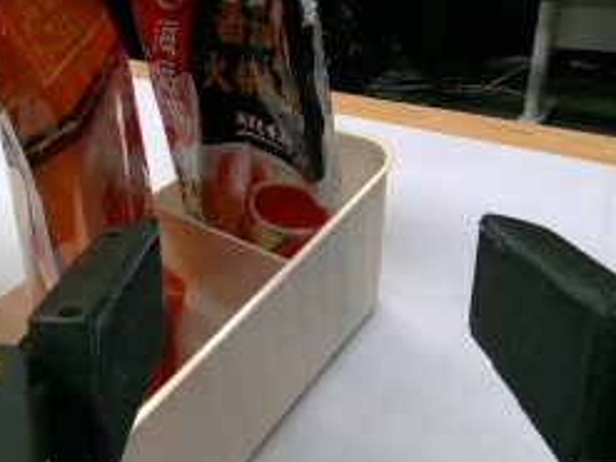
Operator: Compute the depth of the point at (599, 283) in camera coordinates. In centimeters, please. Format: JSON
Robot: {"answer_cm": 7.6}
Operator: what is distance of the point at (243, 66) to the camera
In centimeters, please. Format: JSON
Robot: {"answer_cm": 23.2}
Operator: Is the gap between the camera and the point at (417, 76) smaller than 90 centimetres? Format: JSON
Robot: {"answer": false}
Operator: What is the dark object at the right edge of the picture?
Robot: A black gripper finger
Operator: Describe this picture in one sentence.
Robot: Two black gripper fingers are held open around the side of an off-white plastic bin that holds packaged goods on a white tabletop.
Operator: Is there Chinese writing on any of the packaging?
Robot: Yes, there is.
